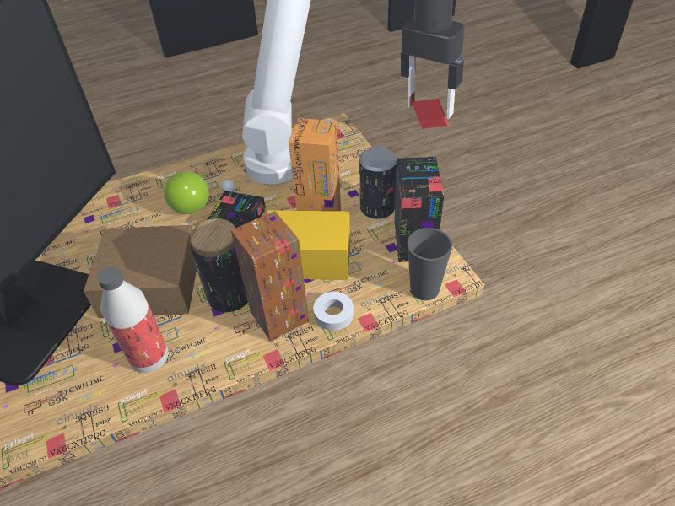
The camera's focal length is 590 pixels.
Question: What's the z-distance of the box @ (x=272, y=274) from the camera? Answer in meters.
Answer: Depth: 0.826 m.

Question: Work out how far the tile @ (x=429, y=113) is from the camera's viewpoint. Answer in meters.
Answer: About 1.143 m.

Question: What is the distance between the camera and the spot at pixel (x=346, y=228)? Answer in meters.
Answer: That's 0.983 m.

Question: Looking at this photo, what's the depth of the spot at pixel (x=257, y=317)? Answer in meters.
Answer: It's 0.931 m away.

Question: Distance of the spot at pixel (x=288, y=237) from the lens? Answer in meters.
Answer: I'd estimate 0.812 m.

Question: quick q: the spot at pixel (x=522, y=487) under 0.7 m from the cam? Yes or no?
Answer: No

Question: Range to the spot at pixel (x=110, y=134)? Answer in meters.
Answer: That's 2.679 m.

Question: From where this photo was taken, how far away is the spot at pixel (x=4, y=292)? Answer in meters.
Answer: It's roughly 0.910 m from the lens.

